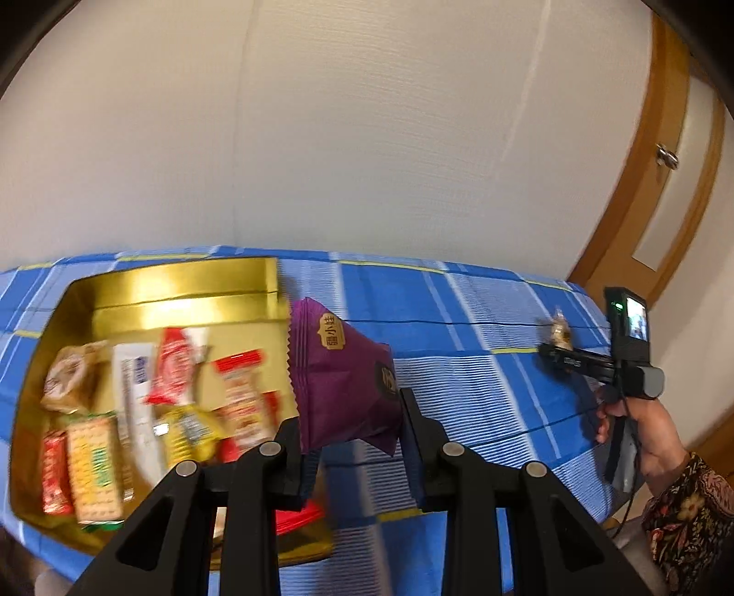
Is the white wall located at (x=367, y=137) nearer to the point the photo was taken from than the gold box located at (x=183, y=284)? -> no
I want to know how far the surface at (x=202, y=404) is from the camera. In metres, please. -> 0.204 metres
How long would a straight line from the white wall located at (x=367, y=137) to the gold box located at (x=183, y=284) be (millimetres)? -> 286 millimetres
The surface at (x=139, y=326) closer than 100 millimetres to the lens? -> no
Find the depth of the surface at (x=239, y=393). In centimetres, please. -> 17.7 centimetres
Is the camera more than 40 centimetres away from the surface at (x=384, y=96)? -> no
